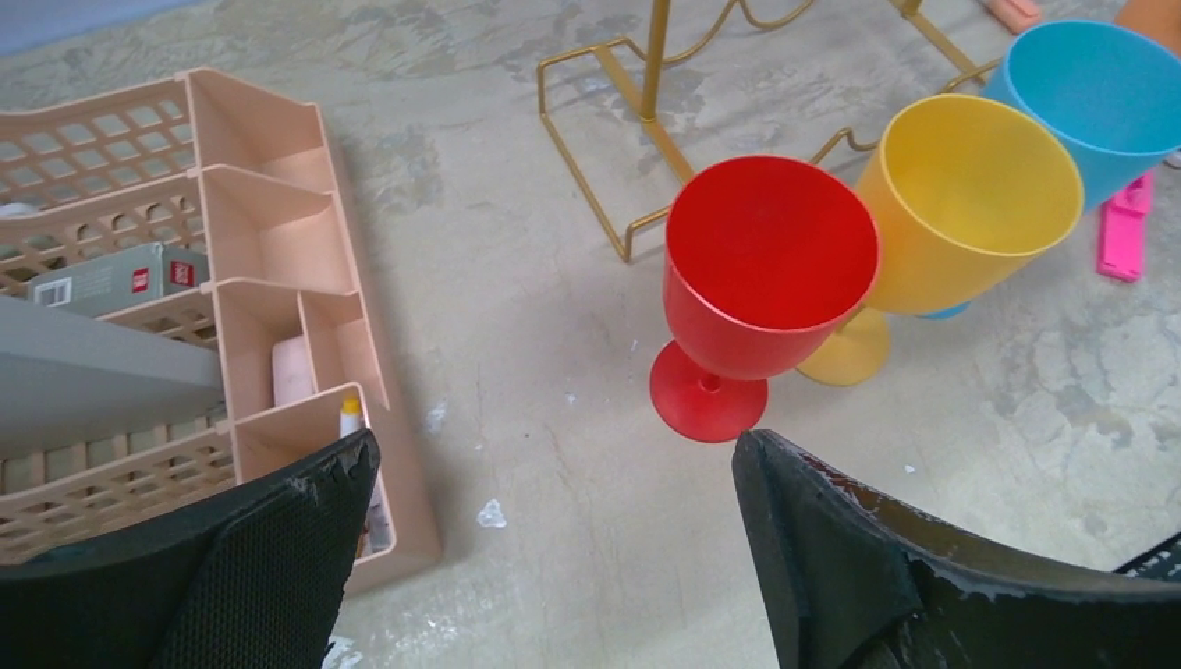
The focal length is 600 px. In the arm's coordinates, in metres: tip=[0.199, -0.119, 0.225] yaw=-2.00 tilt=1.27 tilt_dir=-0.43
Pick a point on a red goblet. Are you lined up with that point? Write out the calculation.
Red goblet: at (773, 230)
Spot straight below the gripper: (590, 542)
Error right in the image ≈ 0.088 m
Error up in the image ≈ 0.124 m
Image right, in the arm's axes = (cos(yaw), sin(yaw)) = (cos(-2.00), sin(-2.00)) = (-0.416, -0.909)
Image up, in the arm's axes = (-sin(yaw), cos(yaw)) = (0.909, -0.416)
Move = error right × image right + error up × image up = 0.088 × (-0.416, -0.909) + 0.124 × (0.909, -0.416) = (0.076, -0.132) m
Target = tip + move = (0.199, -0.119) + (0.076, -0.132) = (0.275, -0.251) m
Distance to move = √(0.076² + (-0.132)²) = 0.152 m
Lined up (within 0.02 m)? 0.152 ≥ 0.02, so no
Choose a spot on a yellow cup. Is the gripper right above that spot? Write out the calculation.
Yellow cup: at (970, 187)
Spot straight below the gripper: (590, 542)
Error right in the image ≈ 0.190 m
Error up in the image ≈ 0.151 m
Image right, in the arm's axes = (cos(yaw), sin(yaw)) = (cos(-2.00), sin(-2.00)) = (-0.416, -0.909)
Image up, in the arm's axes = (-sin(yaw), cos(yaw)) = (0.909, -0.416)
Move = error right × image right + error up × image up = 0.190 × (-0.416, -0.909) + 0.151 × (0.909, -0.416) = (0.058, -0.236) m
Target = tip + move = (0.199, -0.119) + (0.058, -0.236) = (0.257, -0.355) m
Distance to move = √(0.058² + (-0.236)²) = 0.243 m
Lined up (within 0.02 m)? 0.243 ≥ 0.02, so no
